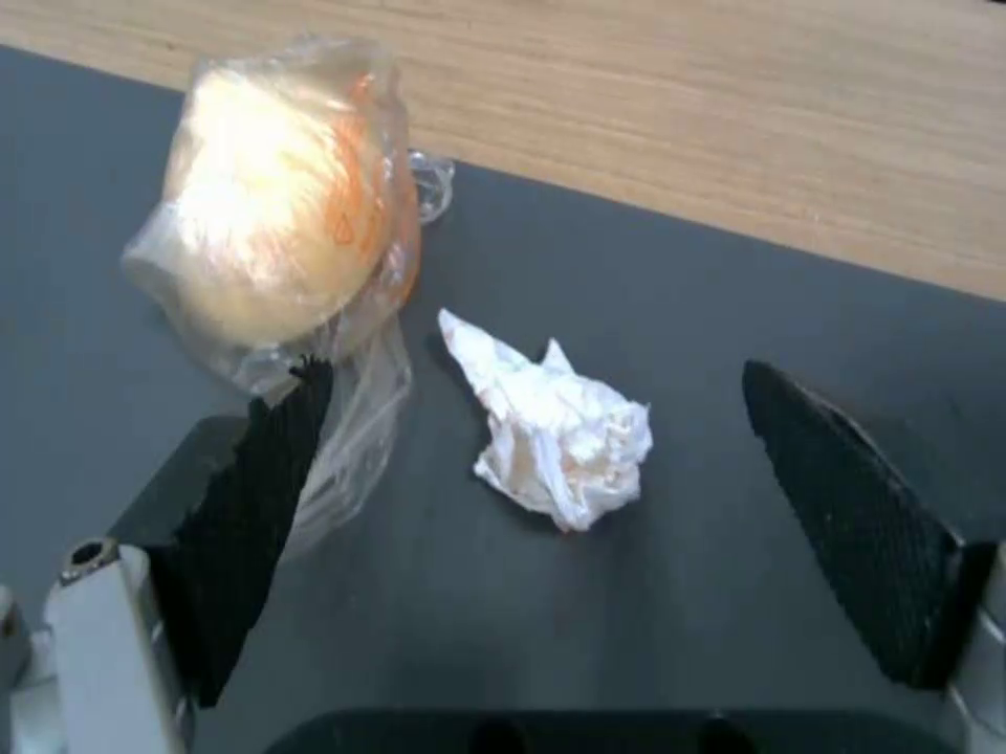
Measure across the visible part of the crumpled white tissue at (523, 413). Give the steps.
Real span ≈ 6.3 cm
Opposite edges: (460, 368), (638, 495)
Span in the image = √((638 − 460)² + (495 − 368)²) = 219 px
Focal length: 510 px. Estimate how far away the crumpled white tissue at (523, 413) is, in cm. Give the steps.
Distance from the camera = focal length × real span ÷ span in the image = 510 × 6.3 ÷ 219 = 14.7 cm
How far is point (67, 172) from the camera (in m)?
0.211
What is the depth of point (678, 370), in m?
0.183
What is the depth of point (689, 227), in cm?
22.0
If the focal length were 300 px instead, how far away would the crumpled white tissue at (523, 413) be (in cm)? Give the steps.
Distance from the camera = focal length × real span ÷ span in the image = 300 × 6.3 ÷ 219 = 8.6 cm
